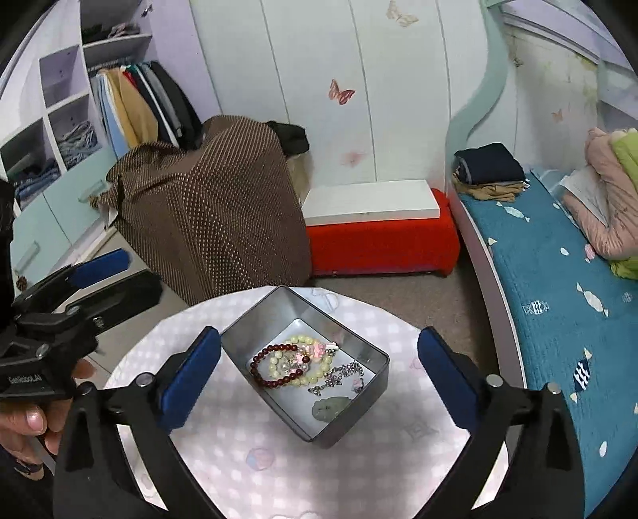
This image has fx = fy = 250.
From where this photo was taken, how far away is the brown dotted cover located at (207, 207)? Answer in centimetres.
57.6 centimetres.
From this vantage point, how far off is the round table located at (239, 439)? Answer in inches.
7.9 inches.
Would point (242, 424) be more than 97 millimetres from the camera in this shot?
Yes.
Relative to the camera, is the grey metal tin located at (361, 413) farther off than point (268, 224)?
No.
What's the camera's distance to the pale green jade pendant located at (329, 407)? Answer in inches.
8.4 inches.
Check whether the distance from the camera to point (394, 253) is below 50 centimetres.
No.
